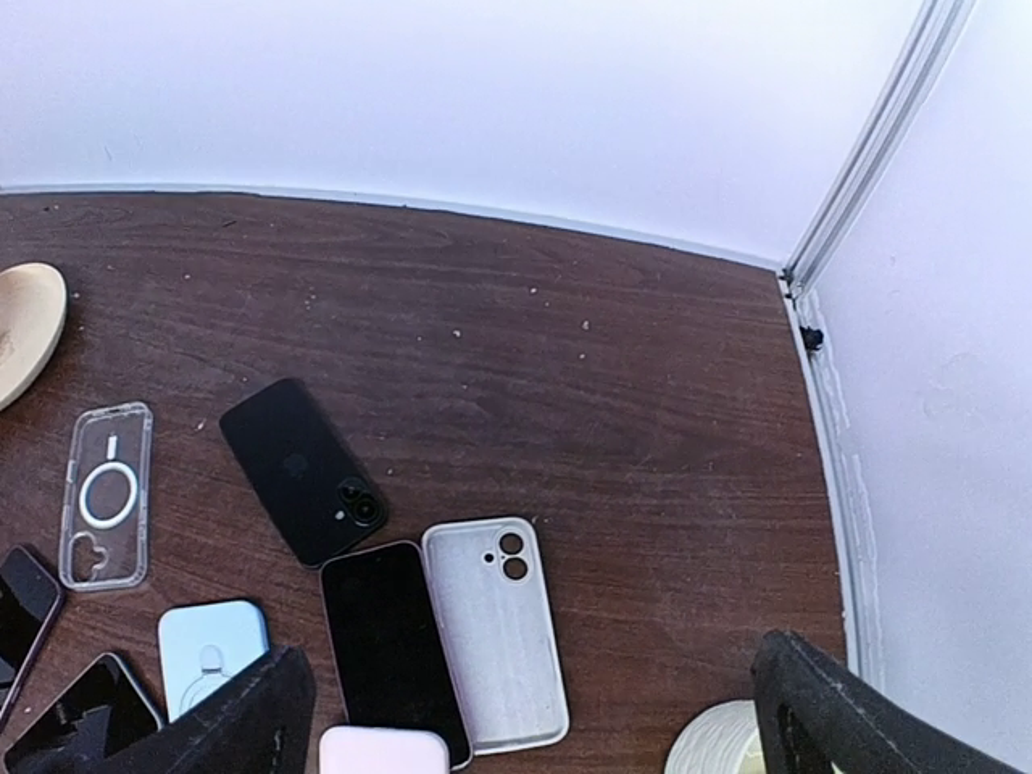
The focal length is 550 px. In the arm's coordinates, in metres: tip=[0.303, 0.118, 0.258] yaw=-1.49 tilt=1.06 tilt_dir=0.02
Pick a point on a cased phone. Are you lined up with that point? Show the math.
Cased phone: at (486, 573)
Spot straight below the gripper: (488, 716)
Error right in the picture: about -0.003 m
Error up in the picture: about 0.094 m
Picture right, in the arm's axes = (cos(yaw), sin(yaw)) = (cos(-1.49), sin(-1.49)) = (0.081, -0.997)
Picture up, in the arm's axes = (-sin(yaw), cos(yaw)) = (0.997, 0.081)
Move = error right * picture right + error up * picture up = -0.003 * (0.081, -0.997) + 0.094 * (0.997, 0.081) = (0.093, 0.011) m
Target = tip + move = (0.303, 0.118) + (0.093, 0.011) = (0.396, 0.129) m
Length of the move = sqrt(0.093^2 + 0.011^2) = 0.094 m
Lined up (within 0.02 m)? 0.094 >= 0.02, so no
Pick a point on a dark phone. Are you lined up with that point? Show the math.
Dark phone: at (324, 507)
Spot straight below the gripper: (488, 716)
Error right in the picture: about -0.115 m
Error up in the picture: about 0.131 m
Picture right, in the arm's axes = (cos(yaw), sin(yaw)) = (cos(-1.49), sin(-1.49)) = (0.081, -0.997)
Picture up, in the arm's axes = (-sin(yaw), cos(yaw)) = (0.997, 0.081)
Move = error right * picture right + error up * picture up = -0.115 * (0.081, -0.997) + 0.131 * (0.997, 0.081) = (0.121, 0.125) m
Target = tip + move = (0.303, 0.118) + (0.121, 0.125) = (0.424, 0.243) m
Length of the move = sqrt(0.121^2 + 0.125^2) = 0.174 m
Lined up (within 0.02 m)? 0.174 >= 0.02, so no
